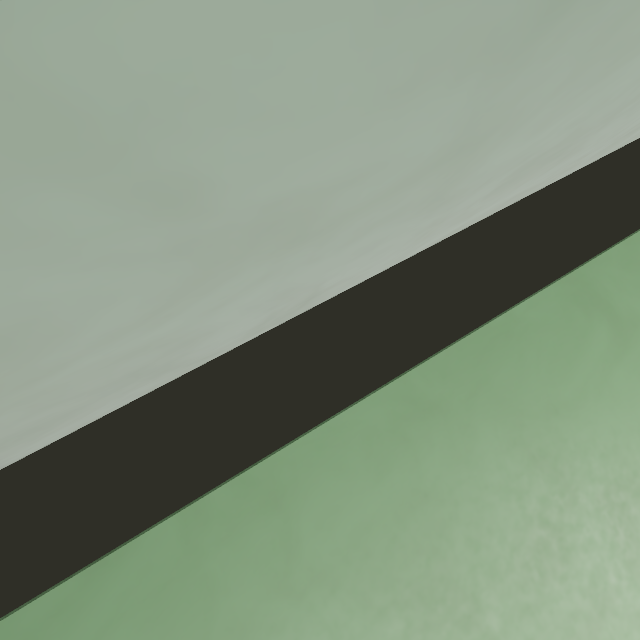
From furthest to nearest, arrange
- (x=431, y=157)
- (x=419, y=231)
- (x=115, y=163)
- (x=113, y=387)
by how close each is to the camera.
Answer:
(x=419, y=231) → (x=113, y=387) → (x=431, y=157) → (x=115, y=163)

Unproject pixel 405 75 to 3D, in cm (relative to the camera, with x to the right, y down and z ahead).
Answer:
(8.4, -23.9, 34.1)

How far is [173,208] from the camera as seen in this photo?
347mm

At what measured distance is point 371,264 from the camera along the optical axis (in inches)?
49.99

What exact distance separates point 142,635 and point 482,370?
1654mm

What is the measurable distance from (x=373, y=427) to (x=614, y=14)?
1.33 meters

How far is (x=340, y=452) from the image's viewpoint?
142.6cm

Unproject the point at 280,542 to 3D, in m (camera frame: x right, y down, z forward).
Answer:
(-0.151, 0.850, 1.330)

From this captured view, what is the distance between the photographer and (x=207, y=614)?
4.102 feet

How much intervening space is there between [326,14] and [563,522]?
1.98 meters

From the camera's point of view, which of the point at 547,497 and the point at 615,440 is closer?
the point at 547,497

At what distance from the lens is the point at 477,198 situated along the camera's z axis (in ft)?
3.75

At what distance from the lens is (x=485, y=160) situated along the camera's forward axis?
77.1 centimetres

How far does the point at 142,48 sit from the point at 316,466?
55.85 inches

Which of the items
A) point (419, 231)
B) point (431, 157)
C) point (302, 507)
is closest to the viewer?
point (431, 157)

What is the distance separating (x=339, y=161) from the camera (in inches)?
17.04

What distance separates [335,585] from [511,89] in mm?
1597

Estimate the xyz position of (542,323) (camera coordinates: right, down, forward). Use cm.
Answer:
(107.6, 1.7, 168.4)

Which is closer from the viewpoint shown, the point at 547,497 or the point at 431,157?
the point at 431,157

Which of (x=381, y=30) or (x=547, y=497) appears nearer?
(x=381, y=30)

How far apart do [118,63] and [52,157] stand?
0.08 m

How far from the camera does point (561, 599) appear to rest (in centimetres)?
145.4

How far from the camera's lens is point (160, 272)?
46.1cm
